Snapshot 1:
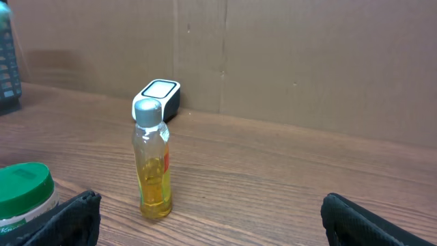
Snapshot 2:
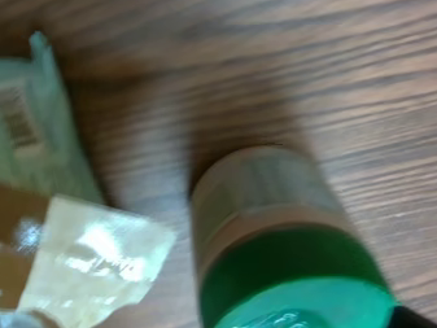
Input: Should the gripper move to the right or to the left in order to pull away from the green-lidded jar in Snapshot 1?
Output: Right
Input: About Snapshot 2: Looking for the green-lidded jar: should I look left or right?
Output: Right
